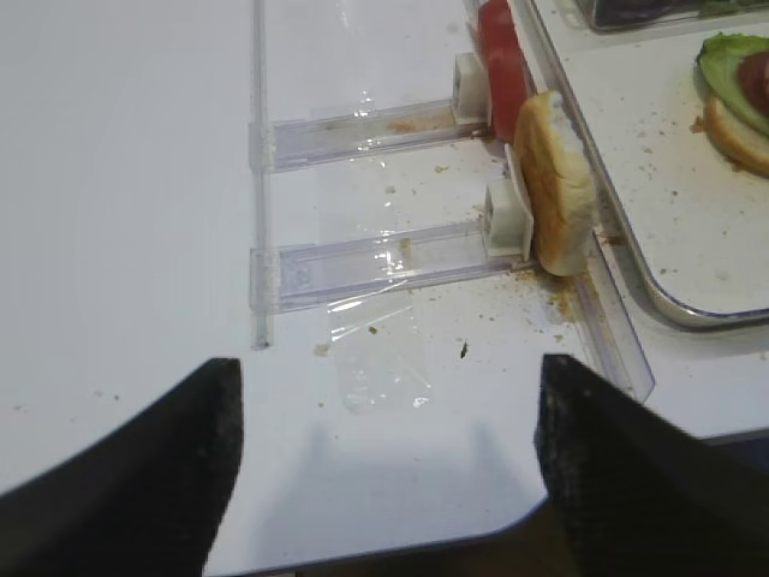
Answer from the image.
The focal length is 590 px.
(1) Suppose the gripper grabbed at its current spot and missed the red round slice at 500,48; from the camera's view, was the red round slice at 500,48 to the left or right of the miss?
Solution: Right.
(2) If this image were projected onto a thin screen and watched from in front of the screen, would the lettuce at 722,54 appear to the right or left of the red round slice at 500,48?
Solution: Right.
(3) Tapping the lettuce at 722,54 on its right edge sends it which way, toward the centre or away from the centre of the image?
Solution: Toward the centre.
